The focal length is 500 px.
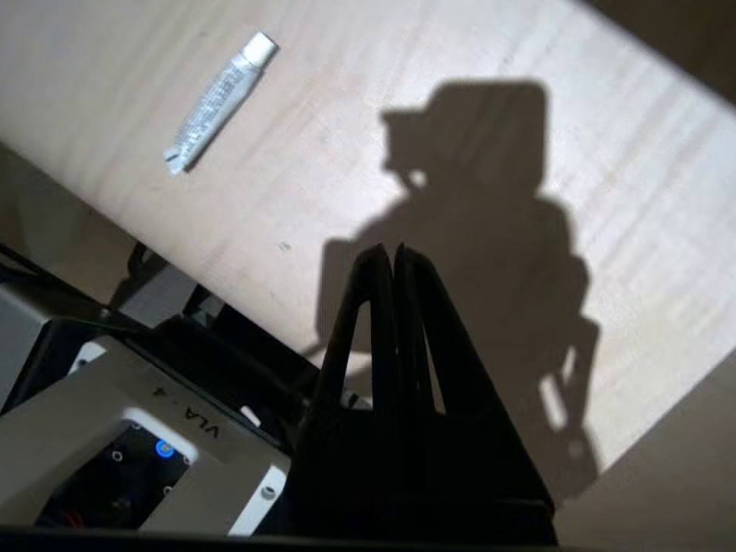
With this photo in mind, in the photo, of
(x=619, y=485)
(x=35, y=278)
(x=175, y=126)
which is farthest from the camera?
(x=619, y=485)

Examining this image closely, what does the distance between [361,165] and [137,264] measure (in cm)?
74.5

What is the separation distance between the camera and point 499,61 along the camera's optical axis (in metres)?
0.206

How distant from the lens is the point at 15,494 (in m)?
0.248

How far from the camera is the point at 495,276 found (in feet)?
0.752

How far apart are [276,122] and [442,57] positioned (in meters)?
0.078

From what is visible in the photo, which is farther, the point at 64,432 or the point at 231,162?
the point at 64,432

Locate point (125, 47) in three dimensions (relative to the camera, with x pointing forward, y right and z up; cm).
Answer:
(22.7, -11.4, 10.7)

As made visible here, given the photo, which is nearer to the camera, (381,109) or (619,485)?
(381,109)

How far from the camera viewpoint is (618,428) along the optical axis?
239 mm

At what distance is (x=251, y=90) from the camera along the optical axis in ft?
0.732

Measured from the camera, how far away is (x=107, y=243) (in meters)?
1.110

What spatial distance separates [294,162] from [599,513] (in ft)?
3.891

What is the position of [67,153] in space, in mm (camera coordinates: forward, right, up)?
(246, -153, 63)

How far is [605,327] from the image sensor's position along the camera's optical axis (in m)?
0.228

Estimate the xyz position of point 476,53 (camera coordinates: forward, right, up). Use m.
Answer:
(0.207, 0.045, 0.093)

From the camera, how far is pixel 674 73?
0.198 meters

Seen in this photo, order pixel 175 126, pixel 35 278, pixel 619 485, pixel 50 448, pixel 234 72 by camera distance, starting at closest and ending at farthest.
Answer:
pixel 234 72
pixel 175 126
pixel 50 448
pixel 35 278
pixel 619 485

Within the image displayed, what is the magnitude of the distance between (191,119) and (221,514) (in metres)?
0.244

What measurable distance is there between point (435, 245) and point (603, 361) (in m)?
0.095

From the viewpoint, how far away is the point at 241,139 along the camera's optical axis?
0.229m

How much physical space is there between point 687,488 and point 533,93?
1157 mm

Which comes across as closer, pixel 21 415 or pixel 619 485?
pixel 21 415
